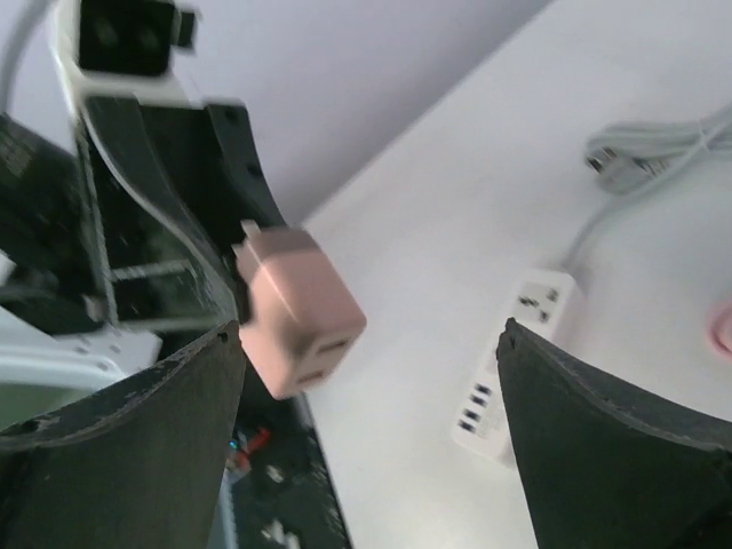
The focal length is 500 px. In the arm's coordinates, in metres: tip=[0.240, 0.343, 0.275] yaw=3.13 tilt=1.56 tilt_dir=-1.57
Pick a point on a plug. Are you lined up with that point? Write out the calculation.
Plug: at (300, 309)
Where the gripper would land if lowered vertically: (616, 502)
Offset right in the picture ≈ -0.016 m
Offset up in the picture ≈ 0.006 m
Picture right, in the arm's axes = (cos(yaw), sin(yaw)) = (cos(3.13), sin(3.13)) = (-1.000, 0.012)
Picture up, in the arm's axes = (-sin(yaw), cos(yaw)) = (-0.012, -1.000)
Move = offset right · picture right + offset up · picture up = -0.016 · (-1.000, 0.012) + 0.006 · (-0.012, -1.000) = (0.016, -0.006) m
New position = tip + move = (0.240, 0.343) + (0.016, -0.006) = (0.256, 0.337) m
Length of the move = √(0.016² + (-0.006)²) = 0.017 m
Lined up (within 0.02 m)? 0.017 < 0.02, so yes
